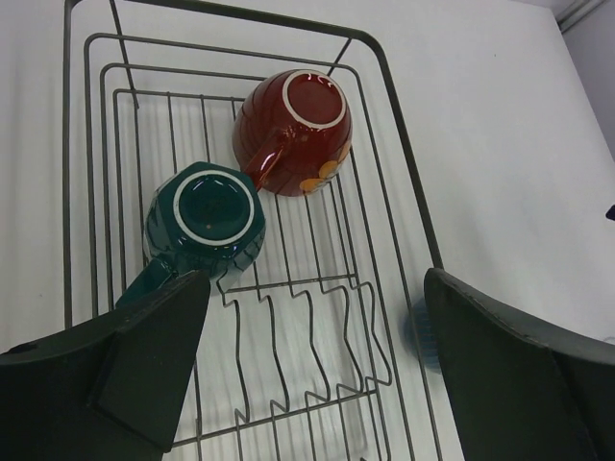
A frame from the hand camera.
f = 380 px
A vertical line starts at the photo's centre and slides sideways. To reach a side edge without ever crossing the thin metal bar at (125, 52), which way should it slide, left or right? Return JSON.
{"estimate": "right"}
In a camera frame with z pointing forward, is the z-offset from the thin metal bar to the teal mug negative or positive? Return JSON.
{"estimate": "negative"}
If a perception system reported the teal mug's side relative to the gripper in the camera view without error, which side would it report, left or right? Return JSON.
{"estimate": "left"}
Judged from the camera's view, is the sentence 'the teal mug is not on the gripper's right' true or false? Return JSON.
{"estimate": "true"}
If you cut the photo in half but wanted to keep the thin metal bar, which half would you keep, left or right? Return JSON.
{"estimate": "left"}
